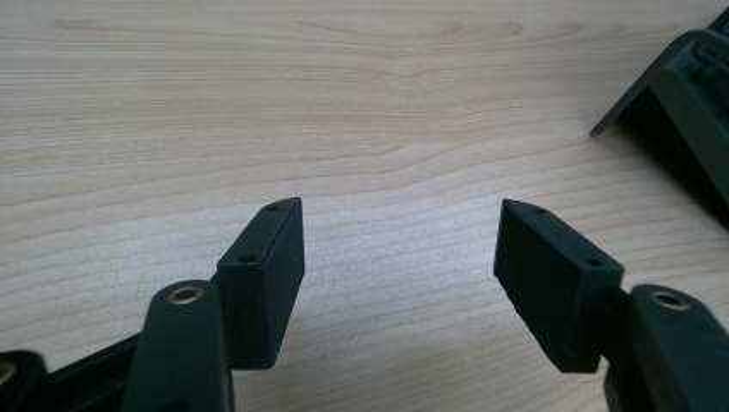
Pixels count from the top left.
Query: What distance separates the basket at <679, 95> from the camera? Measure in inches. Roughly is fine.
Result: Depth: 6 in.
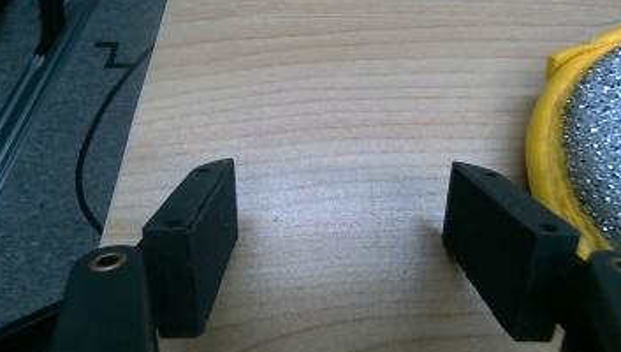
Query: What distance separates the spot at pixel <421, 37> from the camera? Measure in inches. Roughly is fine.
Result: Depth: 6 in.
